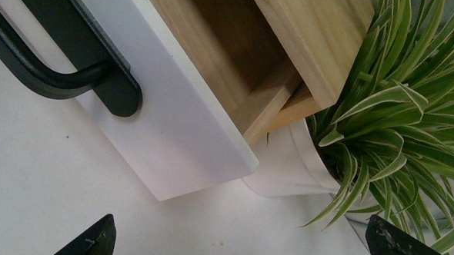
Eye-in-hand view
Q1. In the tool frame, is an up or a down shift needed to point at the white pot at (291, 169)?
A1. down

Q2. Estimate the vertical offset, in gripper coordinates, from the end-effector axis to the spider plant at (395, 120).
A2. 0.041m down

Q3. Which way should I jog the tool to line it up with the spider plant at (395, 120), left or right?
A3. right

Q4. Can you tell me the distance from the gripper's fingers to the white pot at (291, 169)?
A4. 0.279m

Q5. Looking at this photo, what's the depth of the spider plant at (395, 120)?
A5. 0.274m

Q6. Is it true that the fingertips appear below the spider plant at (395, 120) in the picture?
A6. yes

